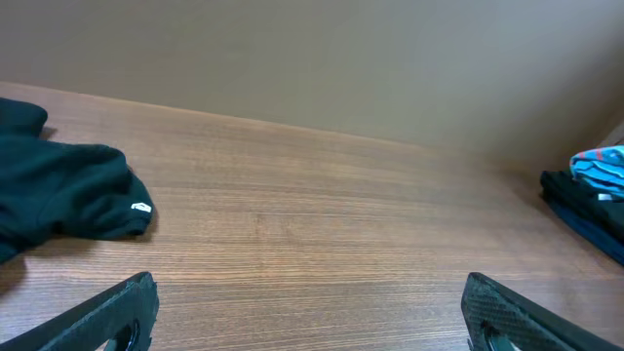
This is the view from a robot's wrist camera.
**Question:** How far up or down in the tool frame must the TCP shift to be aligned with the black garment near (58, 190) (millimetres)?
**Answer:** 63 millimeters down

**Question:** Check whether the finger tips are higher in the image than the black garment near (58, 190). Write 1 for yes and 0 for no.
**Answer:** 0

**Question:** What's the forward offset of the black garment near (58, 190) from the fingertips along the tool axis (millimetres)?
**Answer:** about 175 millimeters

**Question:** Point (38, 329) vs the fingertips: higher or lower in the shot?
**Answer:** lower

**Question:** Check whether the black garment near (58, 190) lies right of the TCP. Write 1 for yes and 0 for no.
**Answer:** 0

